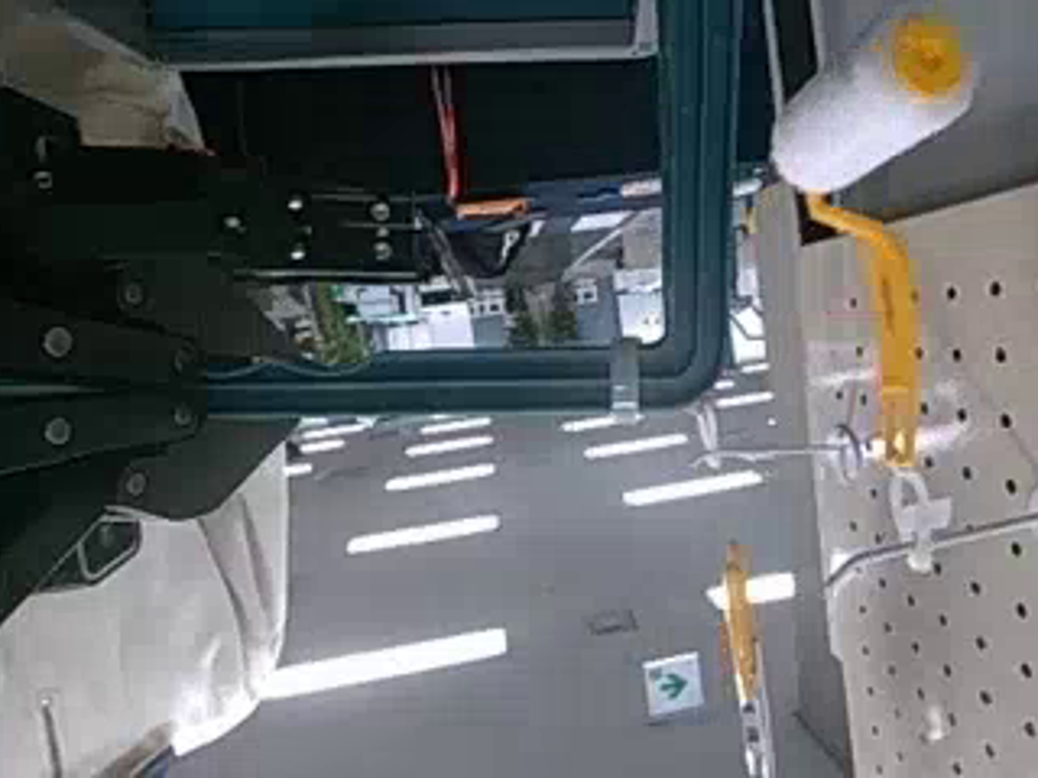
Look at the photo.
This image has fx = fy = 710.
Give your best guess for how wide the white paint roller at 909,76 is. 0.039 meters
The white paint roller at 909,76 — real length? 0.080 meters
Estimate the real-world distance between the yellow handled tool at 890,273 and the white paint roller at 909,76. 0.077 meters
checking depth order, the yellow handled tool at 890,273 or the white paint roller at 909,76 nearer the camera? The white paint roller
